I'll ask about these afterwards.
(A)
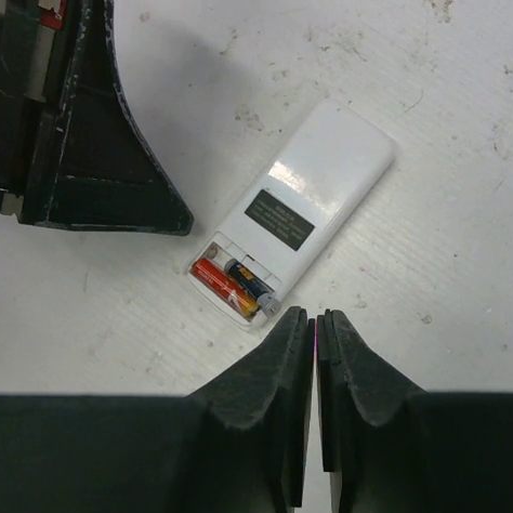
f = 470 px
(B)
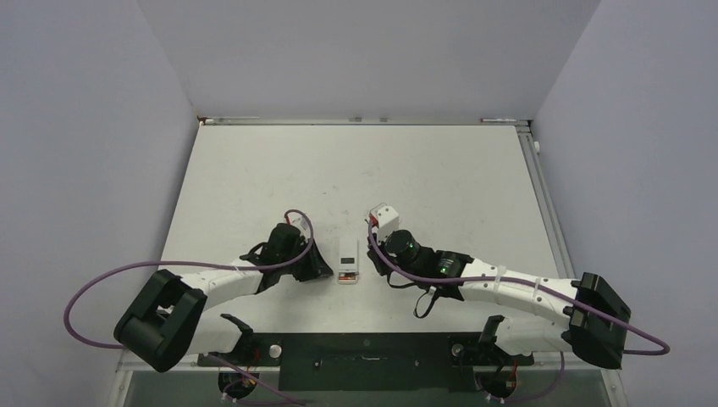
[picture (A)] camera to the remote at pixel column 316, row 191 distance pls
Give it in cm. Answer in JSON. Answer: {"result_cm": 25.6}
